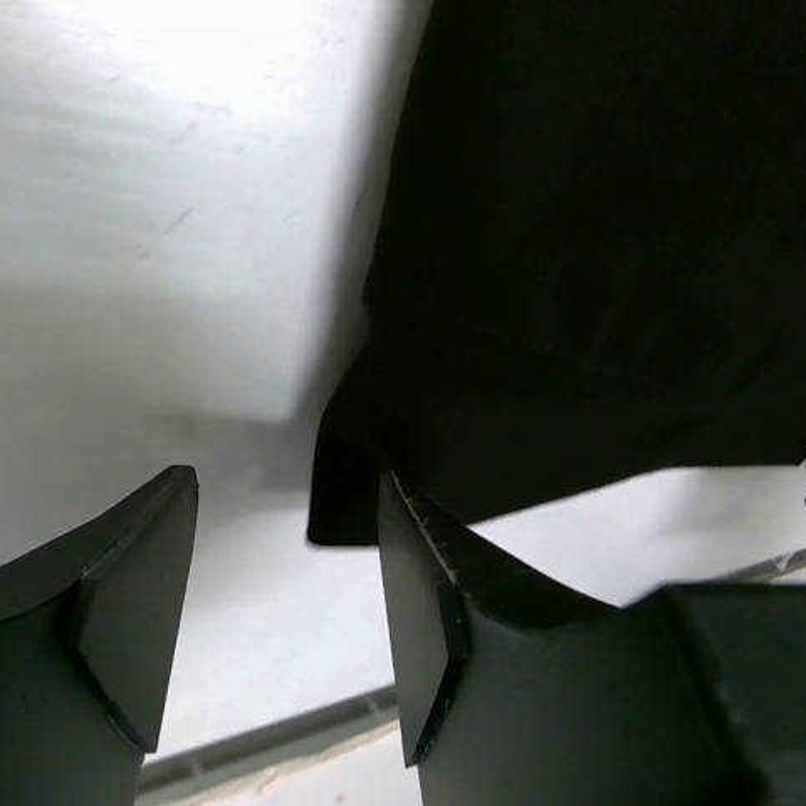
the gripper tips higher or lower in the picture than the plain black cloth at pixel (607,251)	Lower
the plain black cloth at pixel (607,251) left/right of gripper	Right
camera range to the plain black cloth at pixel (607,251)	175 millimetres
